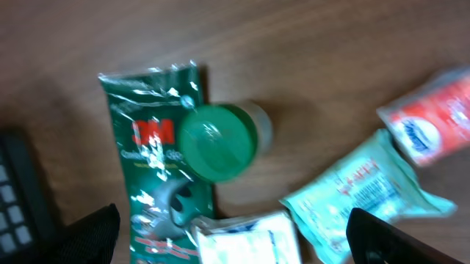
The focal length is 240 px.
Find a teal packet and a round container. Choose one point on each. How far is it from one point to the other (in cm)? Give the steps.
Teal packet: pixel (369, 182), depth ≈ 20.6 cm
Round container: pixel (225, 131), depth ≈ 19.1 cm
Offset in the image plane ≈ 13.2 cm
Depth offset = 20.6 − 19.1 = 1.5 cm
Straight-line distance = √(offset in the image plane² + depth offset²) = √(13.2² + 1.5²) = 13.3 cm
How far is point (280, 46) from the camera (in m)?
0.247
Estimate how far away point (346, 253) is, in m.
0.224
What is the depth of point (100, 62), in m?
0.337
